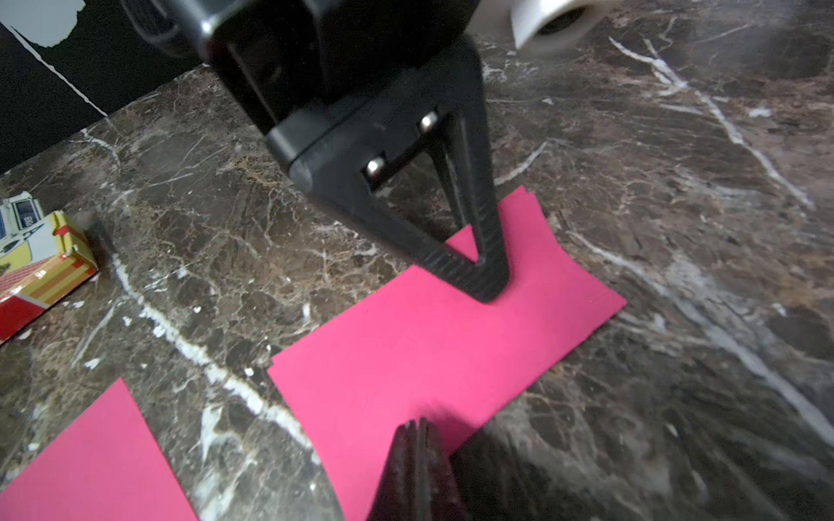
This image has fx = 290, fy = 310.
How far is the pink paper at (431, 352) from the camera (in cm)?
11.1
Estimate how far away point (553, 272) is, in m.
0.12
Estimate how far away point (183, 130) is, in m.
0.29
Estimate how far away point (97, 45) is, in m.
0.37
